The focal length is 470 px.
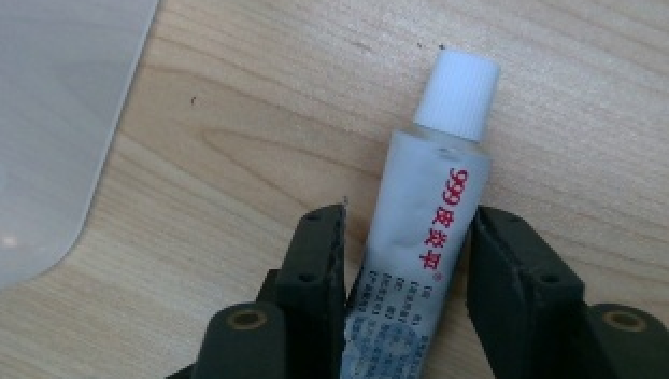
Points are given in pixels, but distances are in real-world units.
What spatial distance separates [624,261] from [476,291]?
4.9 centimetres

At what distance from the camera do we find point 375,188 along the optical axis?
0.382ft

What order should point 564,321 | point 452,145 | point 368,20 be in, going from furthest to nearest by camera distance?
1. point 368,20
2. point 452,145
3. point 564,321

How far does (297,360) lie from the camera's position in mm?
74

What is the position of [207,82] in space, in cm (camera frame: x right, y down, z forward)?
(-3.1, -2.6, 11.9)

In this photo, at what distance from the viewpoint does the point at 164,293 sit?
0.127 meters

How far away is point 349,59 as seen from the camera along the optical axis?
11.4cm

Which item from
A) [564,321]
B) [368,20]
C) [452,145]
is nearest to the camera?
[564,321]

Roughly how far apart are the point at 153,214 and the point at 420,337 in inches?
3.03

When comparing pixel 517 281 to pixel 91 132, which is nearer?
pixel 517 281

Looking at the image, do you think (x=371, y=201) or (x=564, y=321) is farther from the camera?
(x=371, y=201)

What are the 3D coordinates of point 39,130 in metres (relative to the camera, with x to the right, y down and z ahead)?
(-0.075, -0.015, 0.126)

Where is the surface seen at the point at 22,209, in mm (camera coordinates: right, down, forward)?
(-82, 6, 129)

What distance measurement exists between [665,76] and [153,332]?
144mm

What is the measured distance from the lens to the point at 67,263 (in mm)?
130

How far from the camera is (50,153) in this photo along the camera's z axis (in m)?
0.126

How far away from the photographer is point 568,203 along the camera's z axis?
4.31 inches

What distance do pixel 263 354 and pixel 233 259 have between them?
2.54 inches

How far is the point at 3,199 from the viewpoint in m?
0.129

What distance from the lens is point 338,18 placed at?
0.371ft

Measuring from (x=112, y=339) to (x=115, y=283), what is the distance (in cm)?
1.6

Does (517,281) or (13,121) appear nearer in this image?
(517,281)

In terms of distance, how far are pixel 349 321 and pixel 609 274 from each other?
2.70 inches
